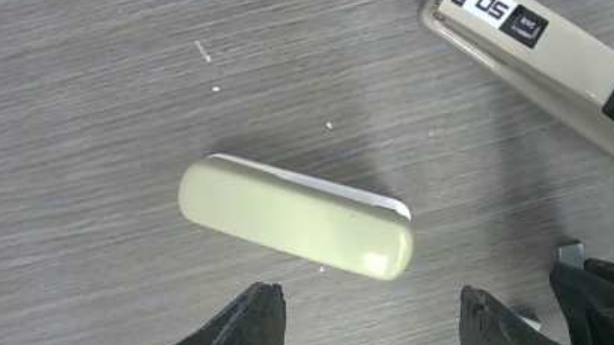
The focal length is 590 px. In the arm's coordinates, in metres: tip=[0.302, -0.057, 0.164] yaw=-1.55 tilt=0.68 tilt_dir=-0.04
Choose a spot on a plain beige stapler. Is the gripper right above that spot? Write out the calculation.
Plain beige stapler: at (298, 220)
Going straight down, the gripper lands at: (357, 221)
Error right in the image ≈ -0.024 m
Error up in the image ≈ -0.001 m
Image right, in the arm's axes = (cos(yaw), sin(yaw)) = (cos(-1.55), sin(-1.55)) = (0.021, -1.000)
Image up, in the arm's axes = (-sin(yaw), cos(yaw)) = (1.000, 0.021)
Move = error right · image right + error up · image up = -0.024 · (0.021, -1.000) + (-0.001) · (1.000, 0.021) = (-0.002, 0.024) m
Goal = tip + move = (0.302, -0.057) + (-0.002, 0.024) = (0.300, -0.033) m
Distance to move = √((-0.002)² + 0.024²) = 0.024 m
Lined up (within 0.02 m)? 0.024 ≥ 0.02, so no
